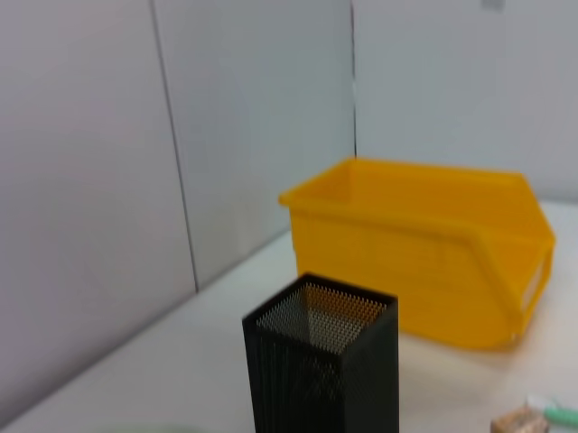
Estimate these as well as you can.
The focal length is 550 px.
Comparing point <136, 148> and point <15, 72>, the more distant object is point <136, 148>.
The distance from the camera to point <71, 109> is 444 millimetres.
The camera's distance to point <559, 244> is greater than its distance to point <222, 390> by 189 millimetres.
As the crow flies, point <136, 148> to point <214, 207> is 128 millimetres.
The depth of point <214, 207> is 607 millimetres.
From the viewpoint of this photo, point <271, 419> is 356 millimetres away.
Taking depth into account, point <559, 244> and point <71, 109> are 535 millimetres apart.
